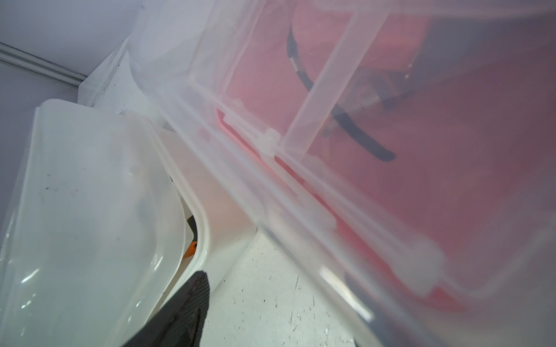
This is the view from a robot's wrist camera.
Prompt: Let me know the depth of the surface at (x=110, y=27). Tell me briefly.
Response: Approximately 392 mm.

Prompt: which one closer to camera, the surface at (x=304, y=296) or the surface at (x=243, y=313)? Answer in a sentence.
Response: The nearer one is the surface at (x=304, y=296).

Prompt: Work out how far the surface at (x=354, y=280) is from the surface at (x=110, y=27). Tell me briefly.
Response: About 573 mm apart.

